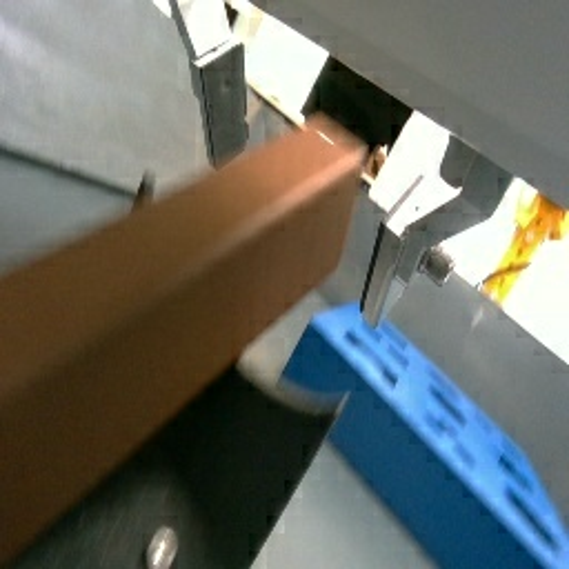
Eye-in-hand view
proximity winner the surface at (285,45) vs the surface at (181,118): the surface at (181,118)
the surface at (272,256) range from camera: 118 millimetres
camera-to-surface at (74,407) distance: 83 millimetres
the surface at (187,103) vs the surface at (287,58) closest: the surface at (187,103)
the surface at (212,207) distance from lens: 107 millimetres
